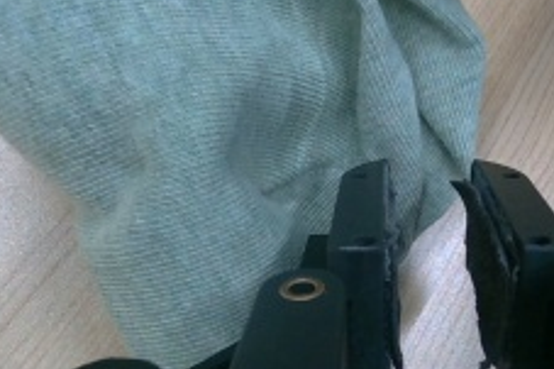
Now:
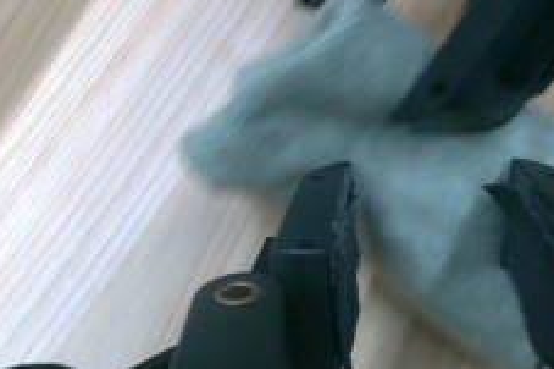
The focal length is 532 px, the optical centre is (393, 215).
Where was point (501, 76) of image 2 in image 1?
moved
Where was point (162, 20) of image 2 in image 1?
out of view
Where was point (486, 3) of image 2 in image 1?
moved
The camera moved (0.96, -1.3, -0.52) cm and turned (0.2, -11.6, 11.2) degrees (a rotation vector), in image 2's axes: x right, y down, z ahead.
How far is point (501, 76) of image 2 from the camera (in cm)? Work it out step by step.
Match in image 1: it moved, so can't triangulate
Depth ≈ 10.4 cm
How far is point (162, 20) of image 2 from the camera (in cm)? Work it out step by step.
Match in image 1: out of view, so can't triangulate
Depth ≈ 13.8 cm
